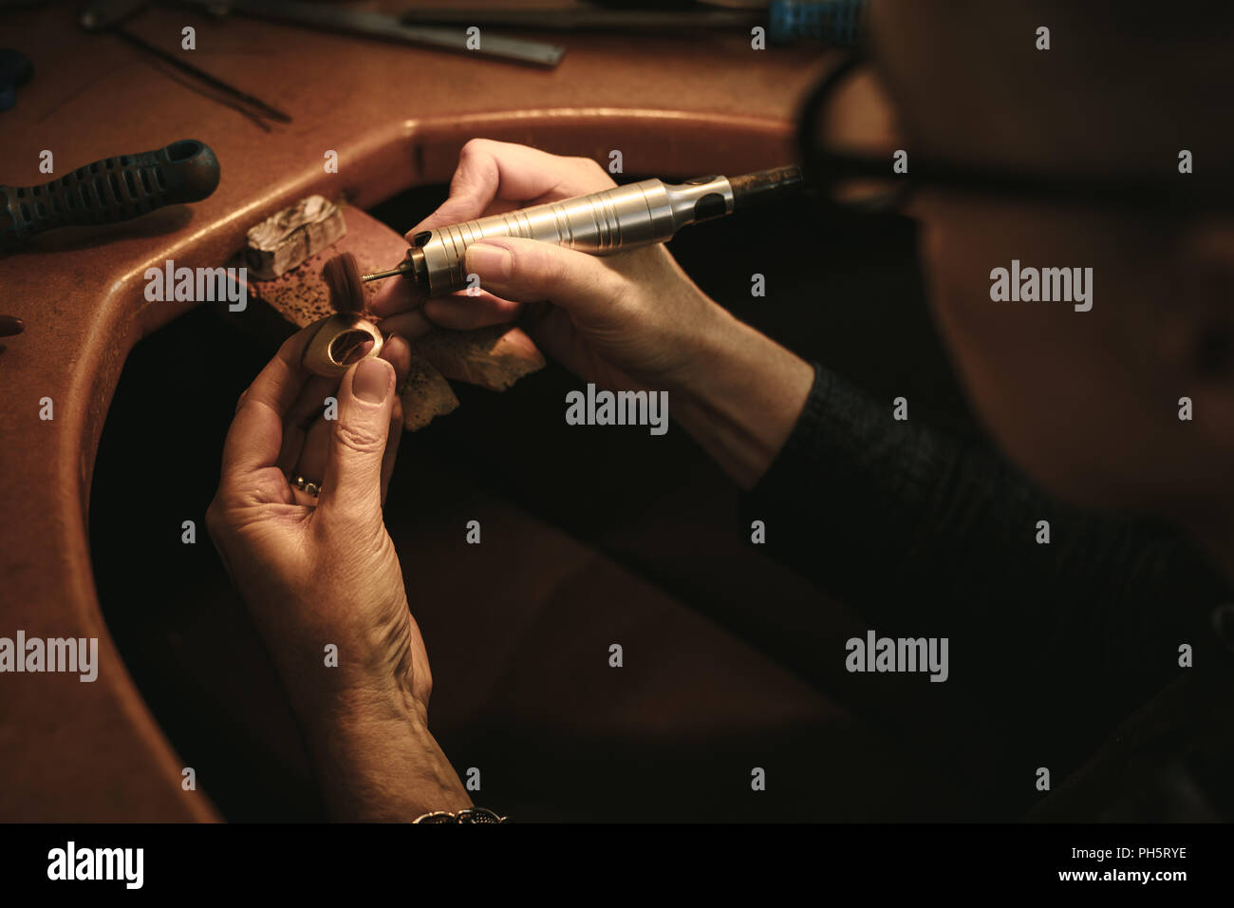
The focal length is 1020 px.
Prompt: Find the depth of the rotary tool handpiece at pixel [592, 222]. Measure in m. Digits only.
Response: 0.328

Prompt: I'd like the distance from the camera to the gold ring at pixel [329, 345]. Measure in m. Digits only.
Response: 0.328

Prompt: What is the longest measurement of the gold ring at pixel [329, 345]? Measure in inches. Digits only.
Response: 1.0

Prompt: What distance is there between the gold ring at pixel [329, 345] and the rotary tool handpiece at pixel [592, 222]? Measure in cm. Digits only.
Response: 9.4

